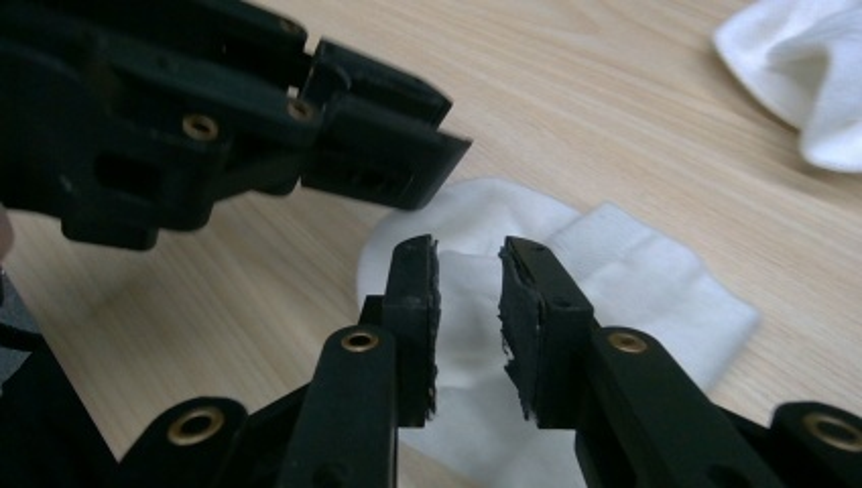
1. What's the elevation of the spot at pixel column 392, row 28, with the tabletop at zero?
Its height is 0.0 centimetres.
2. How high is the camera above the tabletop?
The camera is at 13.6 centimetres.
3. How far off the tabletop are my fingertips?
The tips are 3.3 centimetres up.
